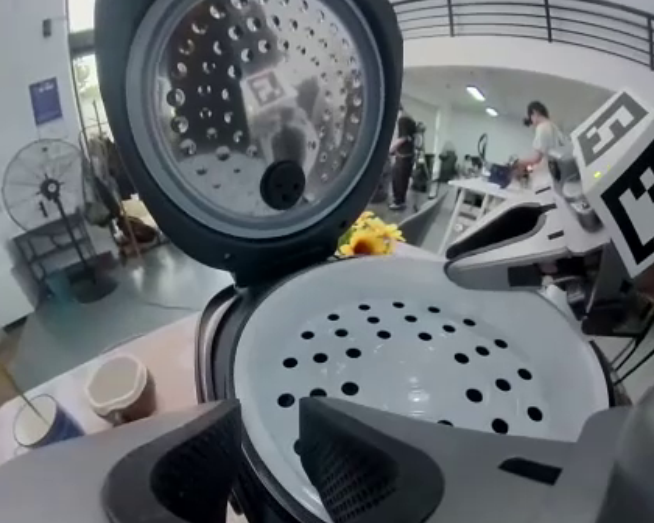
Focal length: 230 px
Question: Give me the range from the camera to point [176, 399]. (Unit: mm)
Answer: ~260 mm

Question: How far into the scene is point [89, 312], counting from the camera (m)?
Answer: ~1.289 m

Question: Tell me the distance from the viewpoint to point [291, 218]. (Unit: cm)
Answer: ~22.0 cm

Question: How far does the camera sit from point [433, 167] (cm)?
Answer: ~617.3 cm

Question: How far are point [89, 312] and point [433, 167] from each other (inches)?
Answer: ~292.6 in

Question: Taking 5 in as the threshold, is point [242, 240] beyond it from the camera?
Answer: yes

